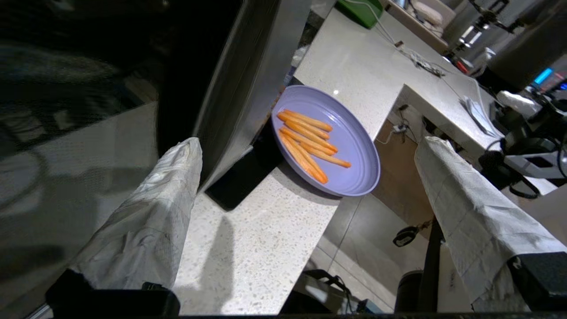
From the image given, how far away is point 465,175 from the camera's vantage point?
0.317 feet
